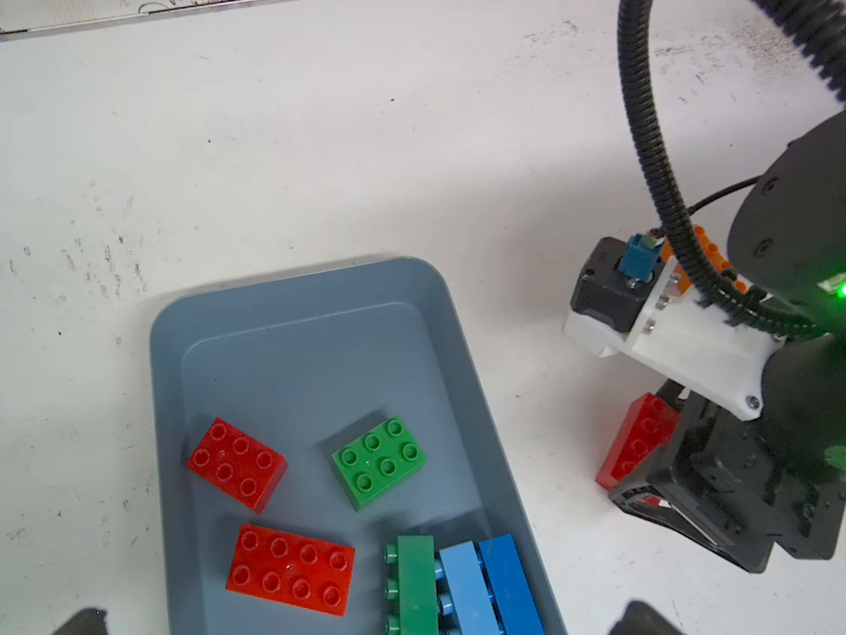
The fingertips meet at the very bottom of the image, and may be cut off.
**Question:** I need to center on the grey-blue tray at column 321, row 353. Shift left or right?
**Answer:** Left

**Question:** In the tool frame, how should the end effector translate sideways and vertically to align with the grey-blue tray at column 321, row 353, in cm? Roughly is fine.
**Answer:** Left 3 cm, then down 7 cm

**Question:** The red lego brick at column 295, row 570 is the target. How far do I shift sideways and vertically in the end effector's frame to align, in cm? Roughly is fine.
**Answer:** Left 4 cm, then down 13 cm

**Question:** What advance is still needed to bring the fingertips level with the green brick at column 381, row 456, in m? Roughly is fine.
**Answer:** 0.17 m

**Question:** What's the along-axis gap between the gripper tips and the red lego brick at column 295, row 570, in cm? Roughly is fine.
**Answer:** 13 cm

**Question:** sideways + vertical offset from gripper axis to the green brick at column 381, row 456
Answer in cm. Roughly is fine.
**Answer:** Right 1 cm, then down 10 cm

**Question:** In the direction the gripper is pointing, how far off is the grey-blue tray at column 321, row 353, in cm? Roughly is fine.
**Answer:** 24 cm

